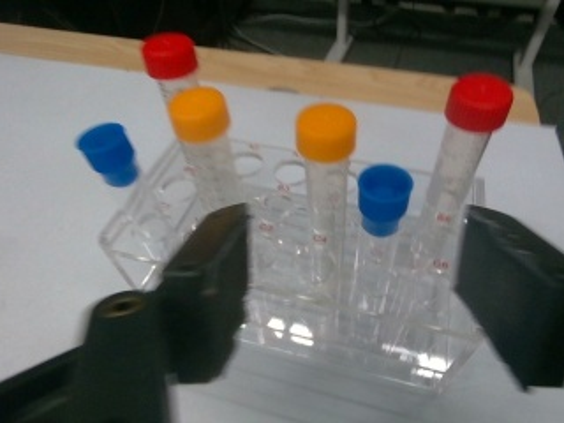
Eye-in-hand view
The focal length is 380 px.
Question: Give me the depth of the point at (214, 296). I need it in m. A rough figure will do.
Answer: 0.07

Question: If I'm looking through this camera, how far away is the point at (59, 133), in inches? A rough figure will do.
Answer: 13

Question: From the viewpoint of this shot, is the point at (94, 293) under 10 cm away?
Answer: No

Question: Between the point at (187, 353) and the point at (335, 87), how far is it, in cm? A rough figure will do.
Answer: 36

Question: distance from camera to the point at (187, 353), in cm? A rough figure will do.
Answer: 7

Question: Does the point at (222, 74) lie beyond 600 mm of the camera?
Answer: No

